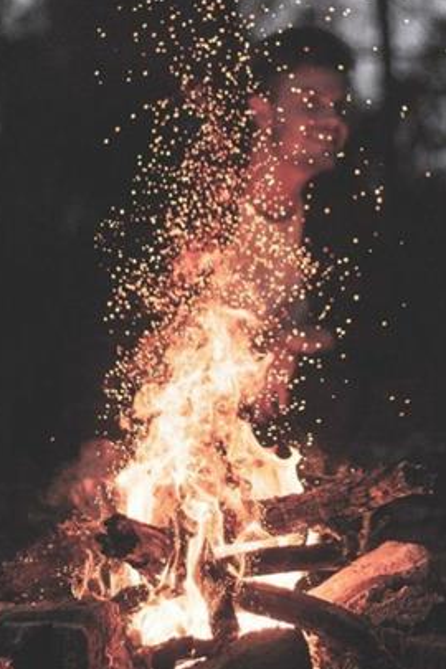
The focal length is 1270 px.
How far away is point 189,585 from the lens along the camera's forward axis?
14.2 feet

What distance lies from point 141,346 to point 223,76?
1.57 m

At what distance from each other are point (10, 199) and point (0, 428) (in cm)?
492

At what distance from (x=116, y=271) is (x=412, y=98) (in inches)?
131

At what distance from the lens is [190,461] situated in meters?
4.68

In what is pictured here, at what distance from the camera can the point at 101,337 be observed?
454 inches

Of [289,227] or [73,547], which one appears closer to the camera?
[73,547]

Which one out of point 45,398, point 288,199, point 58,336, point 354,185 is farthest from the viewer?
point 58,336

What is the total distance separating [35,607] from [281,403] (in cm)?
212

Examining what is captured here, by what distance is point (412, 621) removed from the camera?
409 centimetres

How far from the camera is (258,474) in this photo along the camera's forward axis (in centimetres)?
490

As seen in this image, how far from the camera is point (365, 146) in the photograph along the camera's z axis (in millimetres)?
11906

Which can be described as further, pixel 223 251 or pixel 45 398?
pixel 45 398

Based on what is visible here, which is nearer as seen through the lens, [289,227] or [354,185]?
[289,227]

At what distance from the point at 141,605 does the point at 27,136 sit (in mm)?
11097

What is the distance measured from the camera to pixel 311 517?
446cm

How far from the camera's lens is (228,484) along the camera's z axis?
4.68 m

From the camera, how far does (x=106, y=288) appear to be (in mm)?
12672

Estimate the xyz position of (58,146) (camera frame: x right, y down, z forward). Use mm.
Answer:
(-1920, -2192, 14667)

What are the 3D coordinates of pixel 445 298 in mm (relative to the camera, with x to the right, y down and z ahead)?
(2116, -346, 12057)

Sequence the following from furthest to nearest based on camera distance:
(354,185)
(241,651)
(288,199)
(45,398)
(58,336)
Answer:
1. (58,336)
2. (45,398)
3. (354,185)
4. (288,199)
5. (241,651)

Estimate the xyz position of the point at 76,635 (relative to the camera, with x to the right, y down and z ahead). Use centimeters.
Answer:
(-42, 86, 376)

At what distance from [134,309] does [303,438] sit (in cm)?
244
